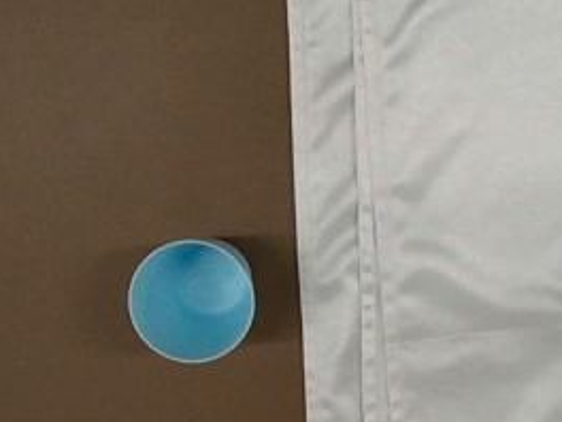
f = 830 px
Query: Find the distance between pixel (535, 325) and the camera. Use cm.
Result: 57.2 centimetres
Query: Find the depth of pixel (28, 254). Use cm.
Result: 59.2 centimetres
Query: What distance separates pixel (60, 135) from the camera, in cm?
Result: 58.3 centimetres
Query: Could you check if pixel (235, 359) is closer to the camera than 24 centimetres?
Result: nope
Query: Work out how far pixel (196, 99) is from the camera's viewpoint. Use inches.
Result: 22.6 inches
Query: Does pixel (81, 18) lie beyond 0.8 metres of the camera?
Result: nope
